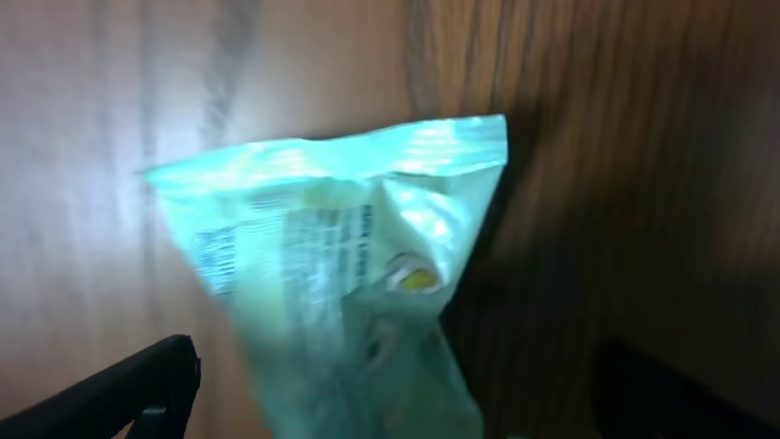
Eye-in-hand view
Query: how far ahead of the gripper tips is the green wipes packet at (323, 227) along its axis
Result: 0.9cm.
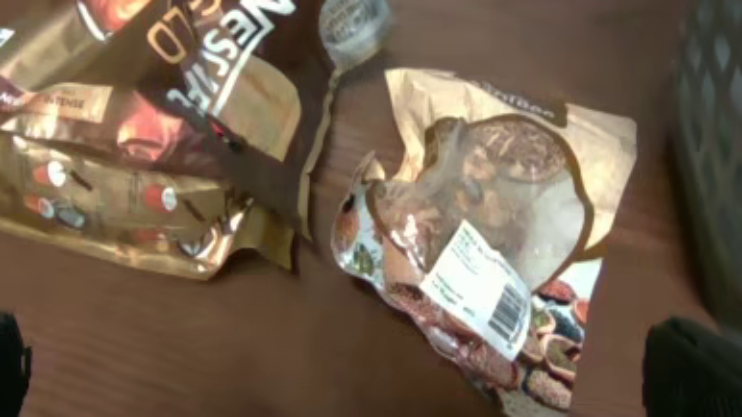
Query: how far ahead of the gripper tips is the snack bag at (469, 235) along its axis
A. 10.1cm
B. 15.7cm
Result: B.
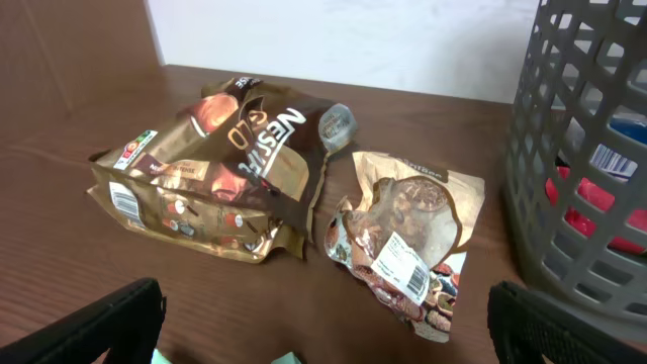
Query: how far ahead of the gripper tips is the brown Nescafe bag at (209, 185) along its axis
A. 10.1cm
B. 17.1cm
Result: B.
